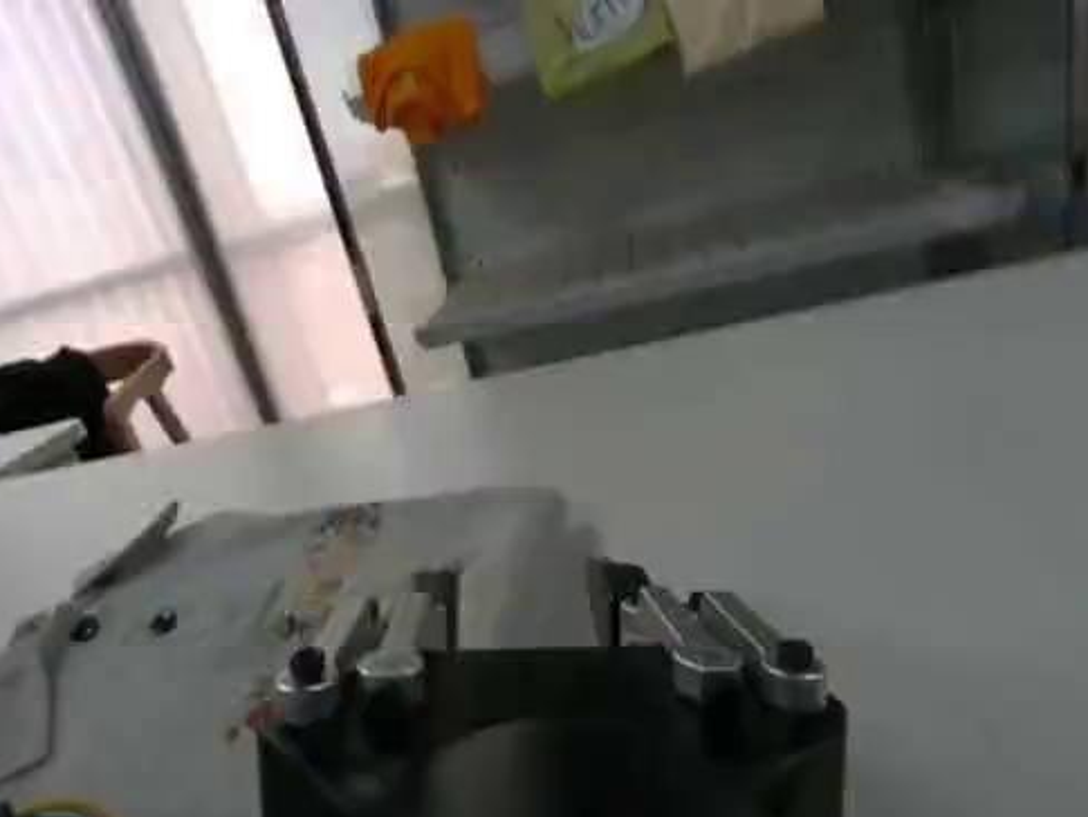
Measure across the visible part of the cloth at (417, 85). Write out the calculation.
Real size ≈ 18.8 cm
Opposite edges: (363, 99), (483, 69)
Size in pixels = √((483 - 363)² + (99 - 69)²) = 124 px
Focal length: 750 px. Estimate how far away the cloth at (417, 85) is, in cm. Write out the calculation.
Depth = focal length · real size / size in pixels = 750 · 18.8 / 124 = 113.7 cm
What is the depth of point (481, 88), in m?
1.06
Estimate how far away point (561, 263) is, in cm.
136.3
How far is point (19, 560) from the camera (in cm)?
55.7
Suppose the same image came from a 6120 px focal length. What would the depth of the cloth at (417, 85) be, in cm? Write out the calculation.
Depth = focal length · real size / size in pixels = 6120 · 18.8 / 124 = 927.9 cm
